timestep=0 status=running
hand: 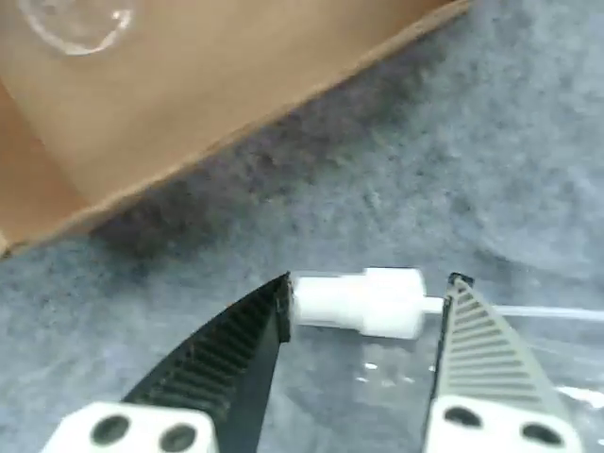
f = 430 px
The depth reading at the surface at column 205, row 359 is 0.10 m.
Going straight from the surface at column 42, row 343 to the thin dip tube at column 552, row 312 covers 0.18 m.
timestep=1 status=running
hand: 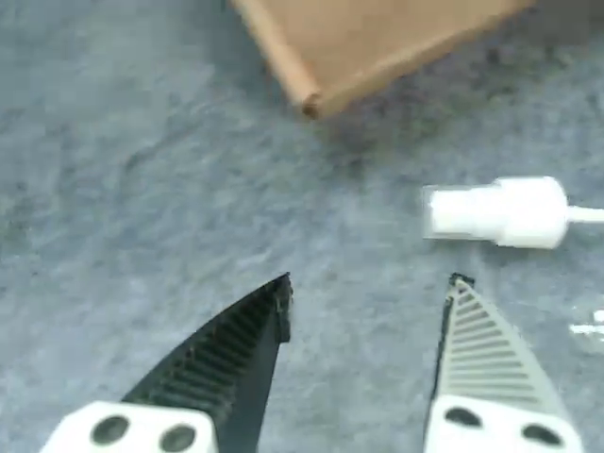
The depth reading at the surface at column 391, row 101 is 0.15 m.
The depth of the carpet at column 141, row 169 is 0.16 m.
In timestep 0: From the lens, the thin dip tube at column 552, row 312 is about 0.15 m away.
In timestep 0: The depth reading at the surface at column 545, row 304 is 0.15 m.
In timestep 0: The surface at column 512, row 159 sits 0.14 m from the camera.
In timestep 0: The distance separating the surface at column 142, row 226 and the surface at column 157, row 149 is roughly 0.03 m.
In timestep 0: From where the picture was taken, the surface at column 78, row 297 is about 0.15 m away.
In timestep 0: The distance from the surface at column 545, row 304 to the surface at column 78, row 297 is 0.16 m.
